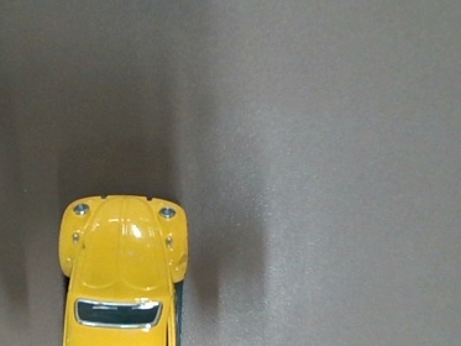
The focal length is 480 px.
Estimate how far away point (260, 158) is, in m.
0.187
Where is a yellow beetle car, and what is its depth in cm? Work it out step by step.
Position in the image: (122, 244)
Edges: (64, 331), (179, 331)
Span in the image = 179 − 64 = 115 px
Real span ≈ 3.7 cm
Depth = focal length × real span ÷ span in the image = 480 × 3.7 ÷ 115 = 15.4 cm
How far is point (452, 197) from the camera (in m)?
0.187
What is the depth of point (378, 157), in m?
0.186
